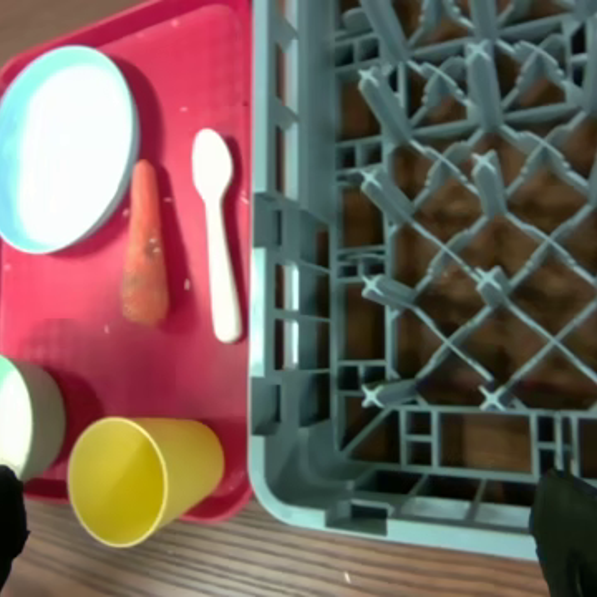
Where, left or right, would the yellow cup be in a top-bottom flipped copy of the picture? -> left
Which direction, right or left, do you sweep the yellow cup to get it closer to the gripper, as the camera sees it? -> right
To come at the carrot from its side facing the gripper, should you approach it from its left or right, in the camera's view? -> right
